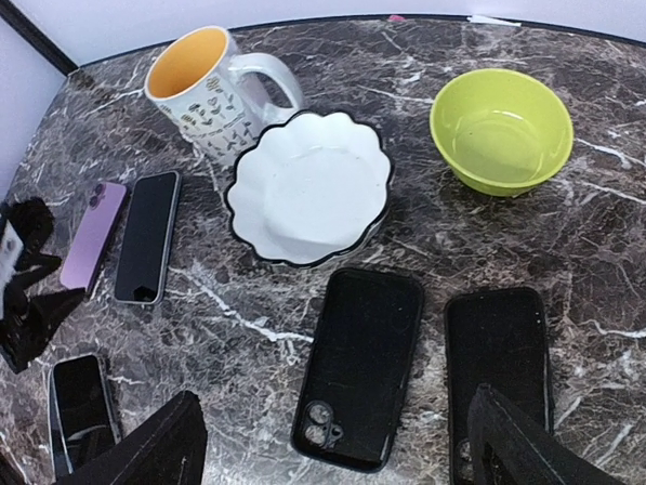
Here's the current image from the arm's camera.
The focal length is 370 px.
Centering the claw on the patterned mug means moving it 4.1in to the left and 2.9in up.
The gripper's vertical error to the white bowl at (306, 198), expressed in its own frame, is 1.1in down.
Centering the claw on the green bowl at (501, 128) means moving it 5.6in to the right and 1.5in up.
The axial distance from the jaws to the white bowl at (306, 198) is 9.3in.
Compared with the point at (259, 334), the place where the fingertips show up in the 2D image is lower.
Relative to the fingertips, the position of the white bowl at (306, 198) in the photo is higher.
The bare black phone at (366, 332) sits 10.6in from the camera.
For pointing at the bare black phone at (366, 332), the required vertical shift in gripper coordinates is down.
